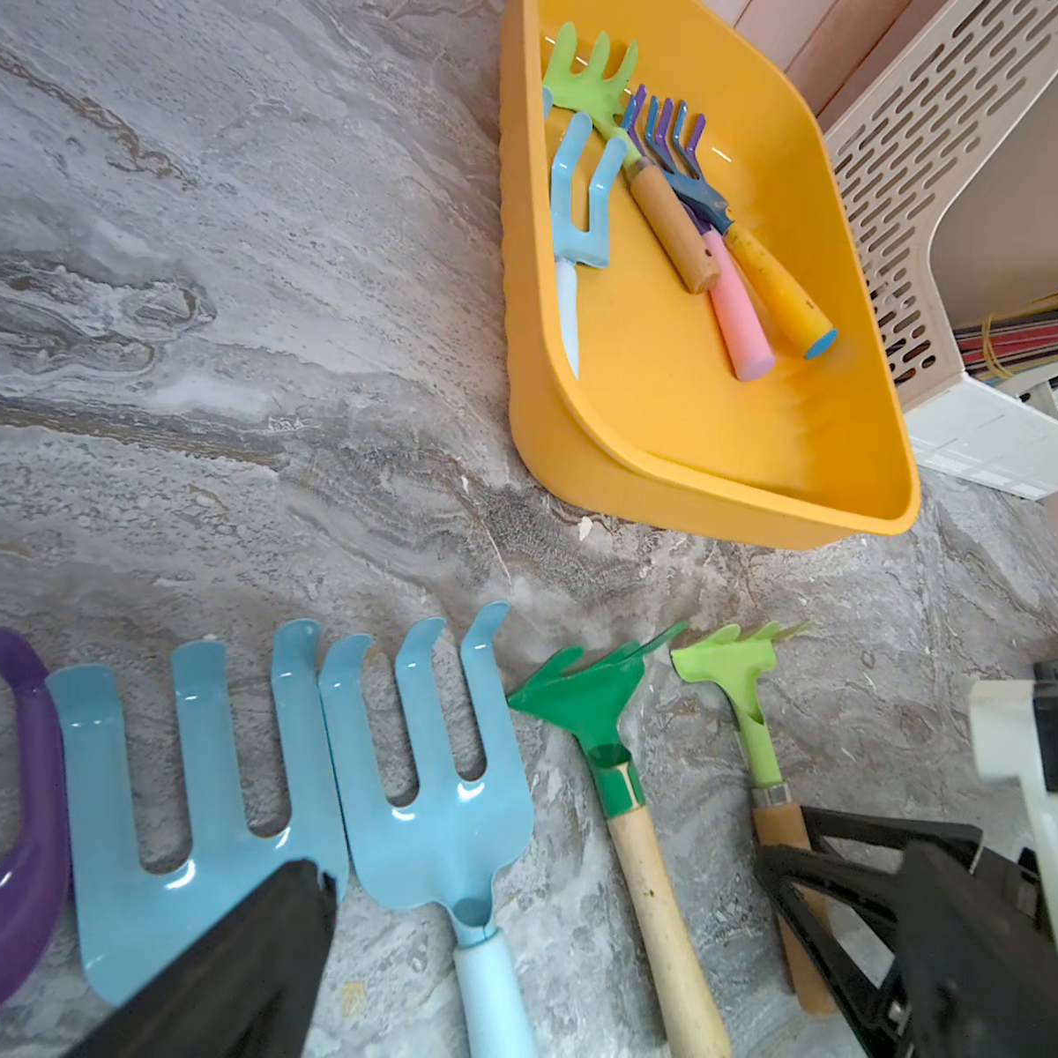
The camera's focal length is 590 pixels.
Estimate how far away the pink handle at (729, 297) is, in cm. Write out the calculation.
Actual size ~ 10.2 cm
Edge pixels: (705, 230), (758, 377)
Size in pixels = sqrt((758 - 705)**2 + (377 - 230)**2) = 156 px
Depth = focal length * actual size / size in pixels = 590 * 10.2 / 156 = 38.6 cm
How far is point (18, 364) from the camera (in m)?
0.187
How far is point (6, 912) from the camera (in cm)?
14.4
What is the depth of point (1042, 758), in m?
0.194
